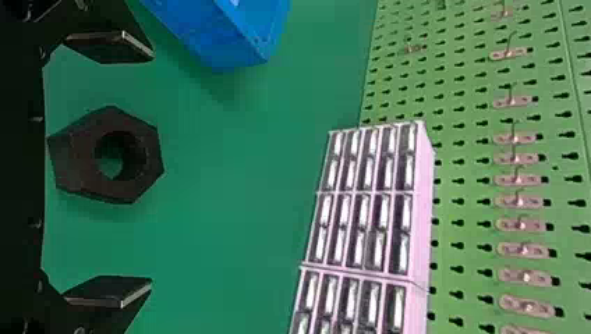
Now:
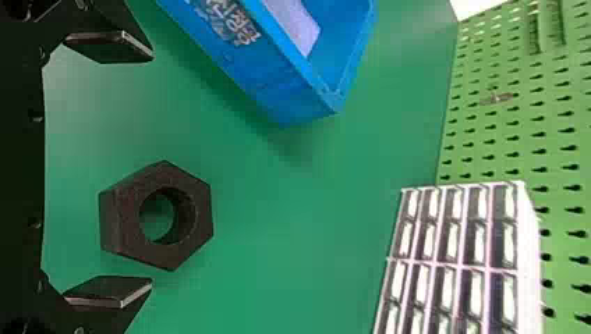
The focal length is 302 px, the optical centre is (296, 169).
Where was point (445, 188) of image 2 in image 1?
[364, 129]
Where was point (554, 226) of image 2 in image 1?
[444, 157]
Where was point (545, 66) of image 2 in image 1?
[448, 21]
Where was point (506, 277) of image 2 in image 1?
[406, 196]
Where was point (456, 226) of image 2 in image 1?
[371, 160]
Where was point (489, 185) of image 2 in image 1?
[398, 125]
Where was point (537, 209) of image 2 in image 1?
[433, 144]
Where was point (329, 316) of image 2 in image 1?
[269, 240]
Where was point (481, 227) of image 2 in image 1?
[390, 160]
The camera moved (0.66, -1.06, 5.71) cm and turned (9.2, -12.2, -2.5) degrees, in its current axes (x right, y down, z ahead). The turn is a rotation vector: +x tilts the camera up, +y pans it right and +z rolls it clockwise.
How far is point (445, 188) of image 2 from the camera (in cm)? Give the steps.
Match in image 1: (364, 129)
Lens distortion: small
Without the rotation = (364, 129) rotated by (-9.2, 12.2, 2.5) degrees = (436, 181)
Shift in x = 436 - 445 = -9 px, too small to triangulate
Depth by eye ~ 59.7 cm
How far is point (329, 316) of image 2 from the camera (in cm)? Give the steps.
Match in image 1: (269, 240)
Lens distortion: small
Without the rotation = (269, 240) rotated by (-9.2, 12.2, 2.5) degrees = (330, 294)
Shift in y = 294 - 316 = -22 px
Pixels from centre = 294 - 169 = 125 px
Depth = (focal length * move down - pixels from centre * move ahead) / shift = (302 * (-1.06) - 125 * 5.71) / (-22) = (-320.12 - 713.75) / (-22) = -1033.87 / (-22) = 47.0 cm
